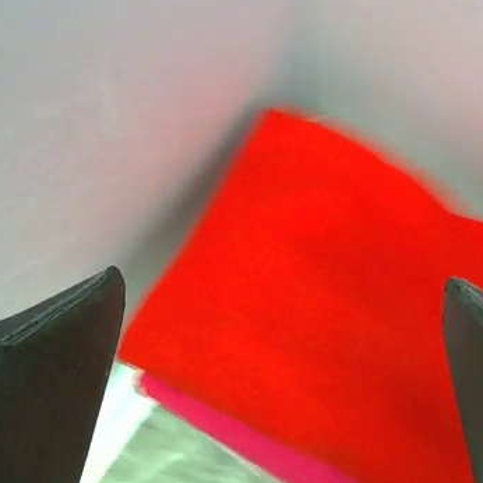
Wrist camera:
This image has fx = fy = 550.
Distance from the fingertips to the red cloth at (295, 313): 18.1cm.
